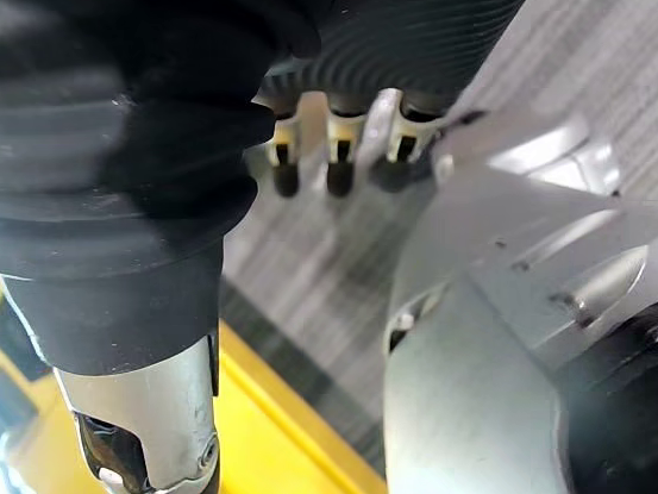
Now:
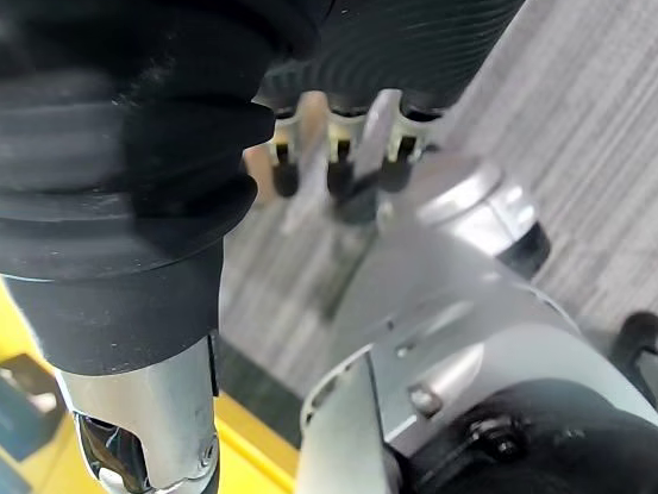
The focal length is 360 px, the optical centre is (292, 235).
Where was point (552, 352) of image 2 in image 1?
out of view
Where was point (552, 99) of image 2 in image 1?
[622, 77]
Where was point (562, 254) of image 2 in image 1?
hidden
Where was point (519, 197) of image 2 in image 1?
[607, 156]
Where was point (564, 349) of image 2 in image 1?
out of view
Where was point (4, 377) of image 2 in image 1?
hidden
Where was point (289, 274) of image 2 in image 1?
[315, 232]
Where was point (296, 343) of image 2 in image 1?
[313, 303]
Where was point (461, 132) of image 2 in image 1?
[519, 102]
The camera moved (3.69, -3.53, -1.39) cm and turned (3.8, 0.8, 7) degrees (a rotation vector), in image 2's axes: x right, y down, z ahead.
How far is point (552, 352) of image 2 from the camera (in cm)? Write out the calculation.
In image 1: out of view, so can't triangulate
Estimated depth ≈ 12.0 cm
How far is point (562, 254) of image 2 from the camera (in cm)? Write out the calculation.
In image 1: hidden, so can't triangulate
Estimated depth ≈ 51.9 cm
